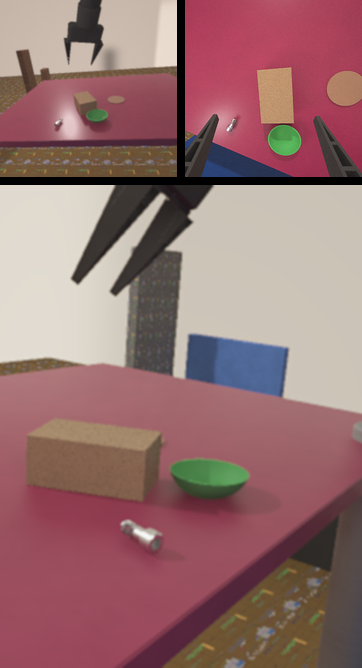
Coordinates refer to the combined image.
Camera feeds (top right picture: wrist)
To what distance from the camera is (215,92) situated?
1.081 ft

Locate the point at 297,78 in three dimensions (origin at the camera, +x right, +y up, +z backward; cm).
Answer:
(6.0, 2.6, -30.9)

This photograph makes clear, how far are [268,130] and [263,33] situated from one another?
0.26m

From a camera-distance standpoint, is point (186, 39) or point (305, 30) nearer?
point (305, 30)

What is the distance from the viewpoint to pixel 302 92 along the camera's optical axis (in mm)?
313

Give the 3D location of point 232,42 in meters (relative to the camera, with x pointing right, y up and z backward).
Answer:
(-0.112, 0.124, -0.309)

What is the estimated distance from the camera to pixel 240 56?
1.024ft

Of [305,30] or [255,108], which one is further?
[255,108]

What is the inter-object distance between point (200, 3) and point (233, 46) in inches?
5.75

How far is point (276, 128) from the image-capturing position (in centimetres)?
32.0

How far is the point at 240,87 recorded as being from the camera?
1.059 feet

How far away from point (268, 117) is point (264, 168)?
0.59m

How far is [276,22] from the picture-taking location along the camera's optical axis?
0.30 metres

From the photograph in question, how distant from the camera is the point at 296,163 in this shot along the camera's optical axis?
339 mm

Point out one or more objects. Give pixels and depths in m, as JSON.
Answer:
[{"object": "bolt", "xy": [231, 125], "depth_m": 0.323}, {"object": "coaster", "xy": [346, 88], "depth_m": 0.301}, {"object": "bowl", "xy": [284, 140], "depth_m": 0.329}, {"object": "box", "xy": [275, 96], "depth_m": 0.263}]

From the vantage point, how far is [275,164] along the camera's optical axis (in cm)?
34.5

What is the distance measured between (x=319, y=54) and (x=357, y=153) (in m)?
0.27
